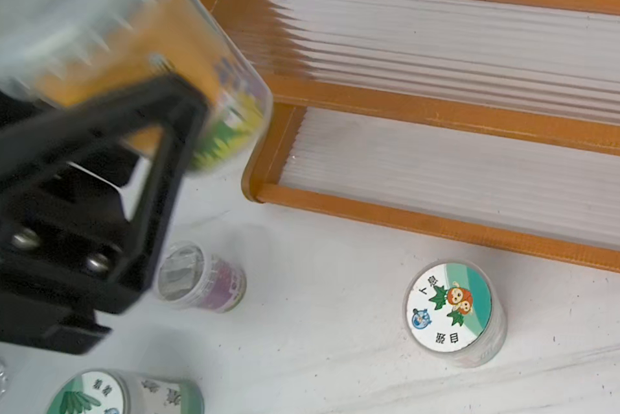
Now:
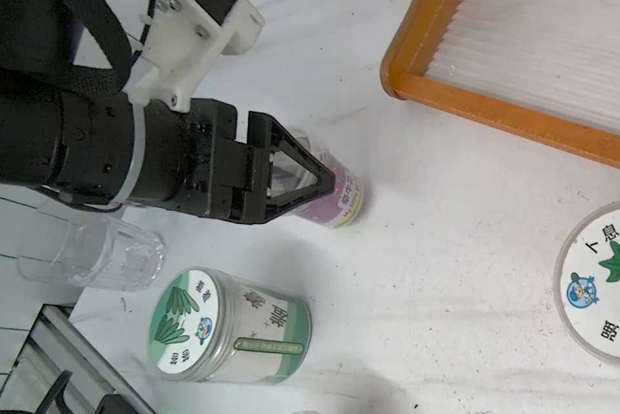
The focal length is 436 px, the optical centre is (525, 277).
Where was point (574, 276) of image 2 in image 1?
[415, 311]
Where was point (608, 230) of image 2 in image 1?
[431, 279]
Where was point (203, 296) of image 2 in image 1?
[103, 391]
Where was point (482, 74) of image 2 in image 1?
[327, 179]
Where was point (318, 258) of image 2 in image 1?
[202, 343]
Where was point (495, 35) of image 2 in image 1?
[334, 149]
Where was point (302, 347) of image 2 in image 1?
out of view
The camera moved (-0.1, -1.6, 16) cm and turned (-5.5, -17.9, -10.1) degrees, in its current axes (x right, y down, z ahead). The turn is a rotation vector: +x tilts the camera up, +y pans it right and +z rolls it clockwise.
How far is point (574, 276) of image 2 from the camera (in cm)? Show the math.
Same point in image 1: (415, 311)
Lens distortion: small
With the camera's turn undone = (415, 311) rotated by (5.5, 17.9, 10.1) degrees = (553, 261)
Parallax in x = 553 - 574 = -21 px
Pixels from centre = 553 - 525 = 28 px
Depth = (focal length * move right - pixels from centre * move ahead) / parallax = (436 * (-0.1) - 28 * 16) / (-21) = (-43.6 - 448) / (-21) = -491.6 / (-21) = 23.4 cm
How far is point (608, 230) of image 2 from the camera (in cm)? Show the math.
Same point in image 1: (431, 279)
Lens distortion: small
With the camera's turn undone = (431, 279) rotated by (5.5, 17.9, 10.1) degrees = (573, 233)
Parallax in x = 573 - 608 = -35 px
Pixels from centre = 573 - 525 = 48 px
Depth = (focal length * move right - pixels from centre * move ahead) / parallax = (436 * (-0.1) - 48 * 16) / (-35) = (-43.6 - 768) / (-35) = -811.6 / (-35) = 23.2 cm
